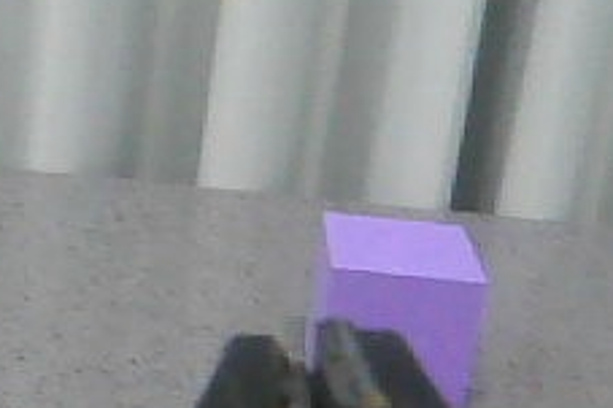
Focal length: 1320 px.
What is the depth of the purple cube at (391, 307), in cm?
51.4
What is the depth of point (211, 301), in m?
0.60
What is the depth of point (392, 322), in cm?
51.0
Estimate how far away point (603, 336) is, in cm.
61.5
